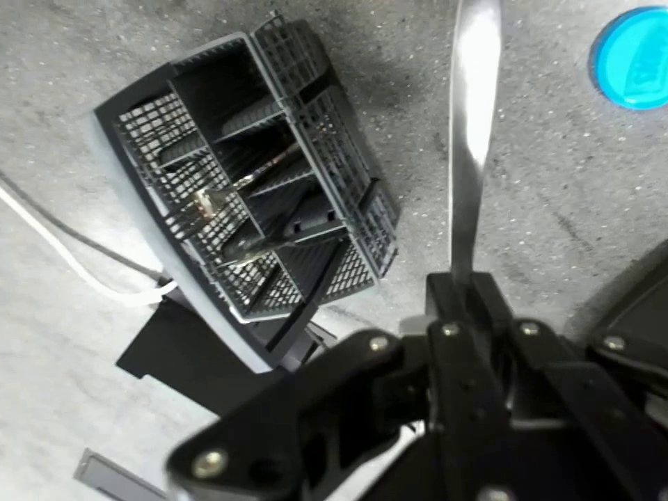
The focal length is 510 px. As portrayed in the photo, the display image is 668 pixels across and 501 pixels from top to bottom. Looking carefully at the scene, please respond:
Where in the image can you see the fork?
(476, 91)

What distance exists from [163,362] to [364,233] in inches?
14.92

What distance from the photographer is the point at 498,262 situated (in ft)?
1.684

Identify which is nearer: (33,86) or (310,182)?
(310,182)

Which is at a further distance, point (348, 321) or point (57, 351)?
point (57, 351)

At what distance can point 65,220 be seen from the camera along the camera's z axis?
2.160 ft

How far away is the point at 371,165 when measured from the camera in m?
0.490

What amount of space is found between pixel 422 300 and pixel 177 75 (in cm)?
33.9

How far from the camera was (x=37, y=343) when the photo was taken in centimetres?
83.1

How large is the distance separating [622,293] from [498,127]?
0.692 feet

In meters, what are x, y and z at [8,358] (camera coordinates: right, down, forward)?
(-0.539, 0.179, 0.883)

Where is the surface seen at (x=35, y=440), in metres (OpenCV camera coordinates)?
(-0.576, 0.369, 1.026)

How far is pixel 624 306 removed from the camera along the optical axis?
477 millimetres

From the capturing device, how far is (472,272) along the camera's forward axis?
16.4 cm

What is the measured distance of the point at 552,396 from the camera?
97 millimetres

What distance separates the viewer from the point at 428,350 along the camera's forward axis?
0.118 m

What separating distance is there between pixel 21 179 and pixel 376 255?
0.477 m

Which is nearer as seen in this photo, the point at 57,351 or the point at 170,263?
the point at 170,263
